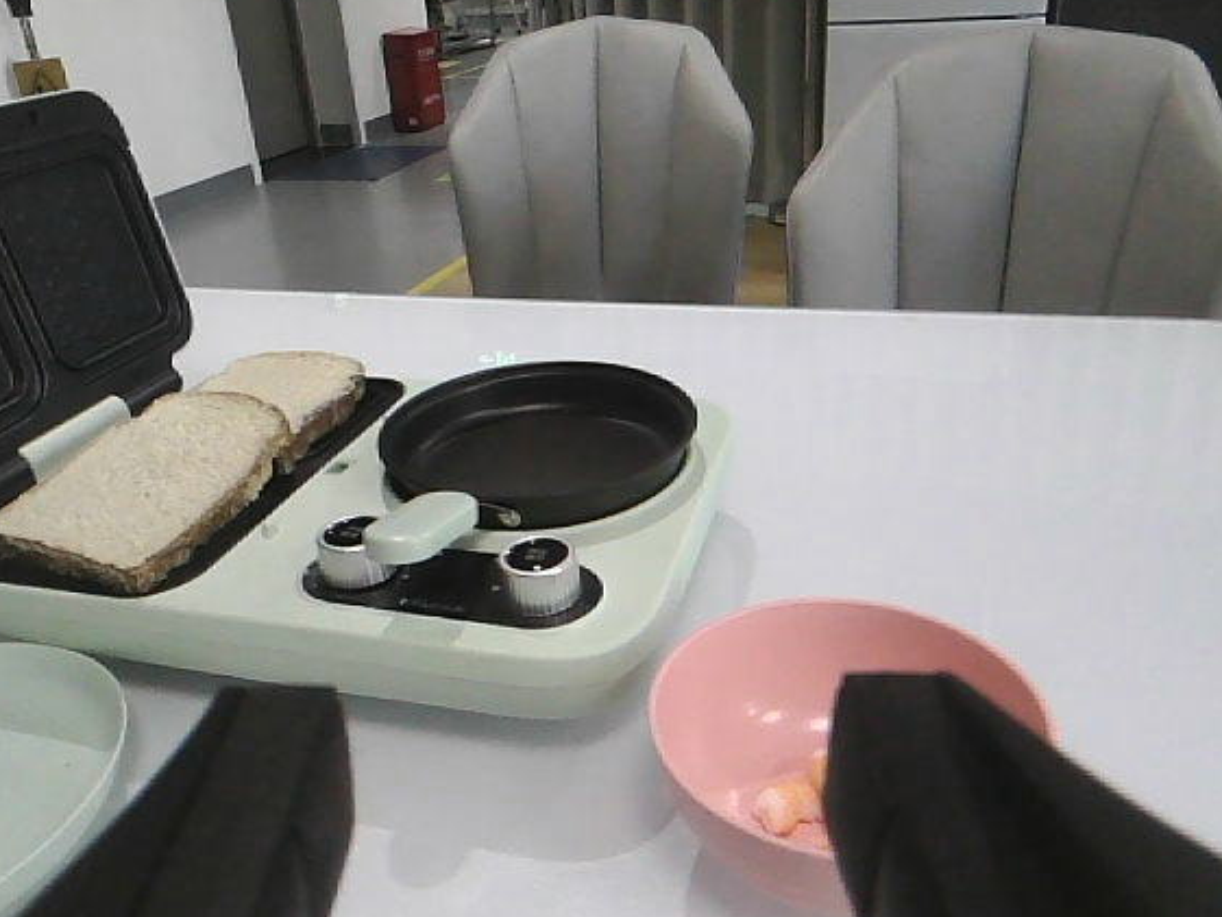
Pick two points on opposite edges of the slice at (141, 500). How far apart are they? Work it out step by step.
True size ≈ 13.2 cm
Edges: (49, 567), (271, 406)
Size in the image = √((271 - 49)² + (567 - 406)²) = 274 px
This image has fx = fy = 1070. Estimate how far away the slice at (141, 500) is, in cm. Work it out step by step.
Distance = focal length × true size / size in the image = 1070 × 13.2 / 274 = 51.5 cm
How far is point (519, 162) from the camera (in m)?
1.770
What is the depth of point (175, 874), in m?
0.077
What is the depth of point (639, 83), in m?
1.741
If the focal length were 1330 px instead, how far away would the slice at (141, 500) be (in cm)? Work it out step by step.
Distance = focal length × true size / size in the image = 1330 × 13.2 / 274 = 64.1 cm
